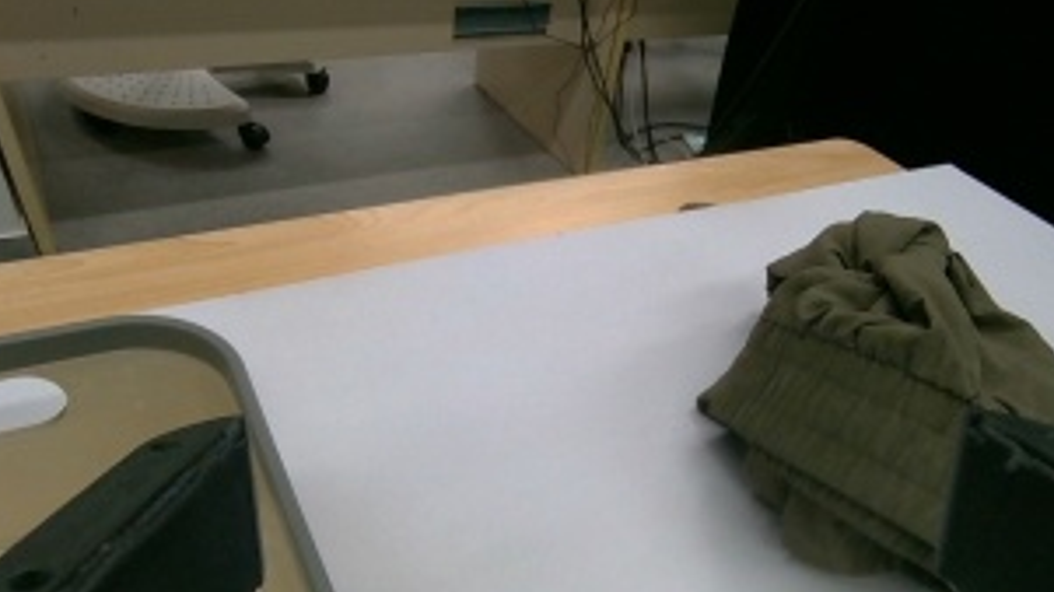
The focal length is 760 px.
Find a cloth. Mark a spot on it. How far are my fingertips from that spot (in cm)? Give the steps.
Where the fingertips would meet: pixel (583, 450), depth ≈ 11.4 cm
Cloth: pixel (880, 376), depth ≈ 26.9 cm
Forward = object depth - fingertip depth = 26.9 - 11.4 = 15.5 cm
Right of the fingertips ≈ 11.9 cm
Down from the fingertips ≈ -1.6 cm
Straight-line distance = √(forward² + right² + down²) = √(15.5² + 11.9² + (-1.6)²) = 19.6 cm
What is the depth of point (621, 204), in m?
0.574
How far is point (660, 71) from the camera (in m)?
2.360
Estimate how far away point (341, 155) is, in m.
1.801
